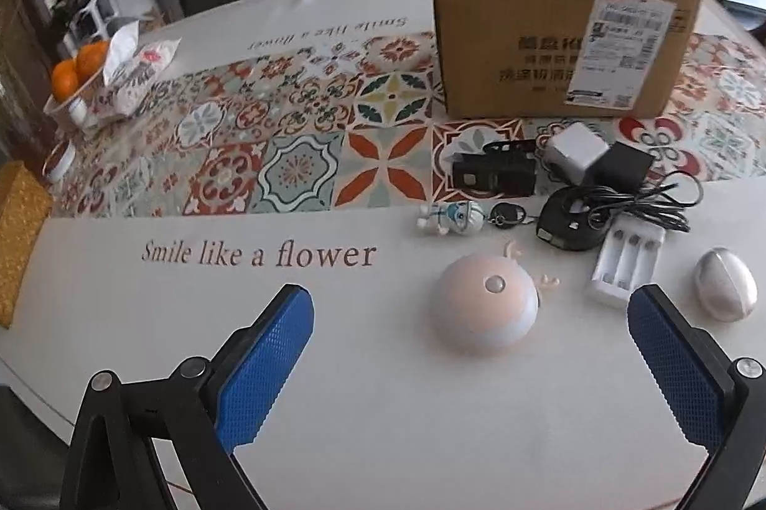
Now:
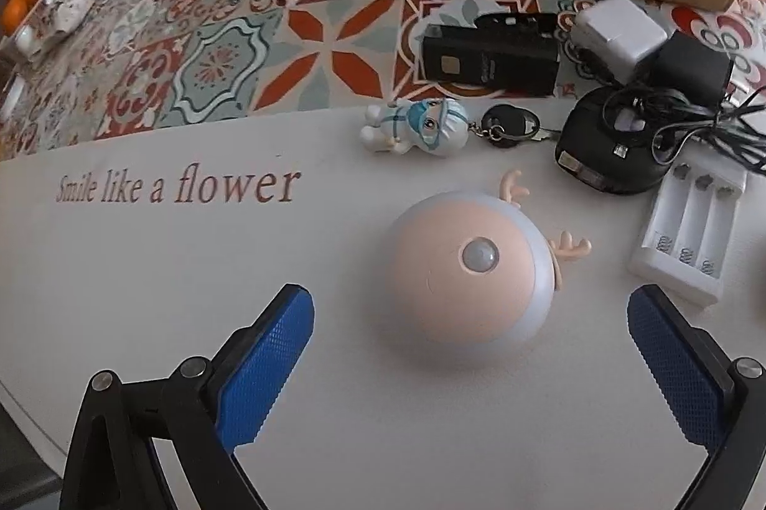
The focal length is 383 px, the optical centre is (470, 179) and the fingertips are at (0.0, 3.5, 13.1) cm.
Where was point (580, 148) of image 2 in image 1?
[550, 225]
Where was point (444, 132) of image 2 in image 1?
[470, 221]
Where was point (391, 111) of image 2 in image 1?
[435, 209]
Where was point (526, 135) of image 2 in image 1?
[518, 221]
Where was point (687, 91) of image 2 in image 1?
[618, 183]
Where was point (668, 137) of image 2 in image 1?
[604, 213]
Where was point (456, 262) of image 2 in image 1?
[481, 287]
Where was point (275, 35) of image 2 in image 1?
[342, 152]
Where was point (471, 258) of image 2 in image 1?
[490, 285]
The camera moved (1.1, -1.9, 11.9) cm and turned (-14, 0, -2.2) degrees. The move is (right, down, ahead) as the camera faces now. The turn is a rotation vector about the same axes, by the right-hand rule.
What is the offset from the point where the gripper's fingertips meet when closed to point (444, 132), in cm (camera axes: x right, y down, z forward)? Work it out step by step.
Same point in image 1: (470, 221)
Lens distortion: small
With the camera's turn undone = (470, 221) rotated by (14, 0, 2.2) degrees = (470, 127)
Disparity in x = 470 - 444 = 26 px
Pixels from centre = 470 - 470 = 0 px
Depth = (focal length * move right - pixels from centre * move ahead) / disparity = (383 * 1.1 - 0 * 11.9) / 26 = (421.3 - 0) / 26 = 421.3 / 26 = 16.2 cm
Right of the camera = (x - centre x) * depth / focal length = (444 - 470) * 16.2 / 383 = -1.1 cm
Down from the camera = (y - centre y) * depth / focal length = (132 - 179) * 16.2 / 383 = -2.0 cm
Offset = (right, down, depth) - fingertips = (-1.1, -2.0, 16.2) - (0.0, 3.5, 13.1) = (-1.1, -5.5, 3.1) cm
Would the fingertips close on that exact spot? no
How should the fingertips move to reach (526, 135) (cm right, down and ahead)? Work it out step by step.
Same point in image 1: (518, 221)
Lens distortion: small
With the camera's turn undone = (518, 221) rotated by (14, 0, 2.2) degrees = (518, 129)
Disparity in x = 518 - 526 = -8 px, too small to triangulate
Estimated depth ~ 18.5 cm
Right of the camera = (x - centre x) * depth / focal length = (526 - 470) * 18.5 / 383 = 2.7 cm
Down from the camera = (y - centre y) * depth / focal length = (135 - 179) * 18.5 / 383 = -2.1 cm
Offset = (right, down, depth) - fingertips = (2.7, -2.1, 18.5) - (0.0, 3.5, 13.1) = (2.7, -5.6, 5.4) cm
Would the fingertips close on that exact spot? no
